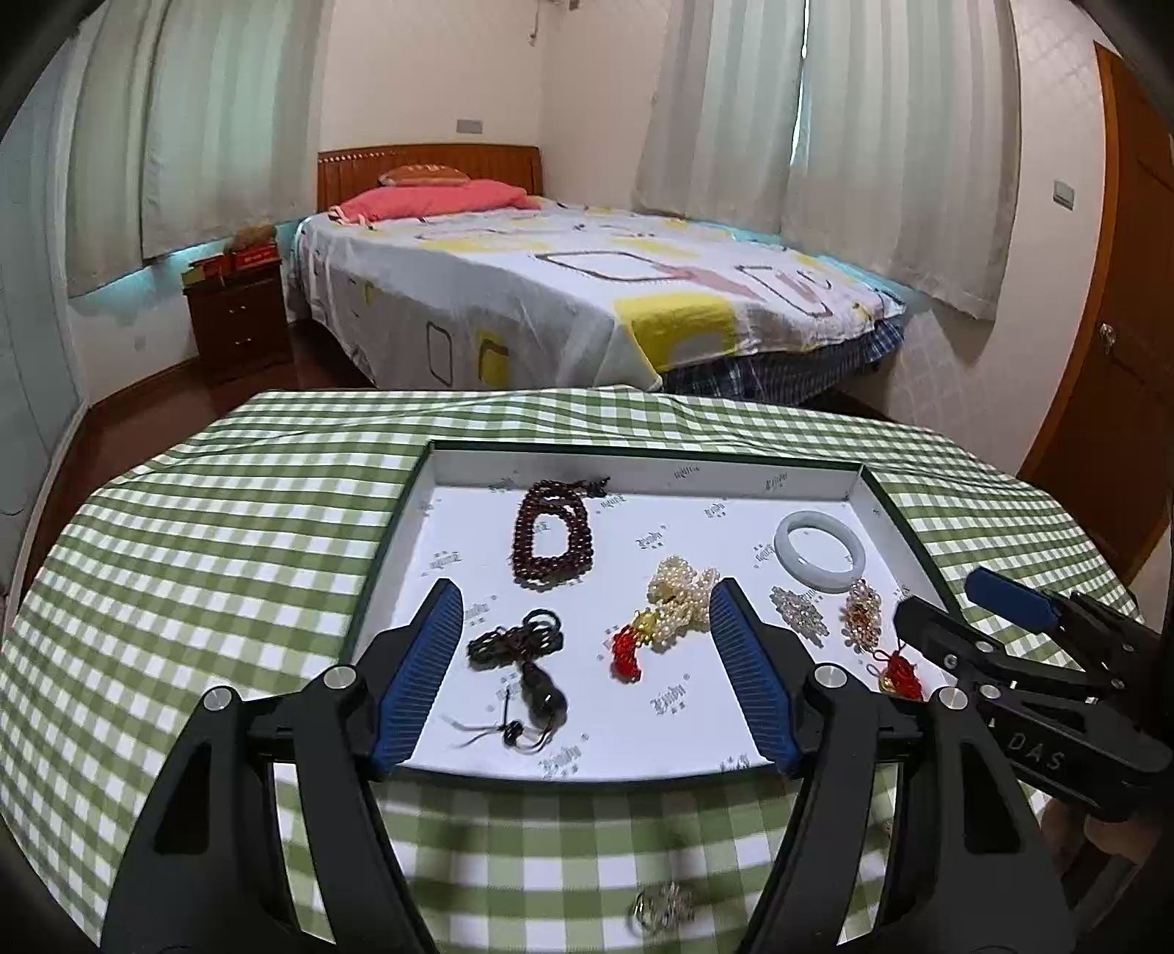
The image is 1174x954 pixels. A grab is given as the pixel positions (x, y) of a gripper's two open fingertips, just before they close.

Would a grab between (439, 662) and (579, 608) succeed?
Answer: Yes

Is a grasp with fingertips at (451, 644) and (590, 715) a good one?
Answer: Yes

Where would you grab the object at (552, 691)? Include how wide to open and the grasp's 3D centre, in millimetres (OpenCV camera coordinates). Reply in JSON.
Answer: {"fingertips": [[531, 595], [561, 749]], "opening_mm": 88, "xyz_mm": [-21, 91, 200]}

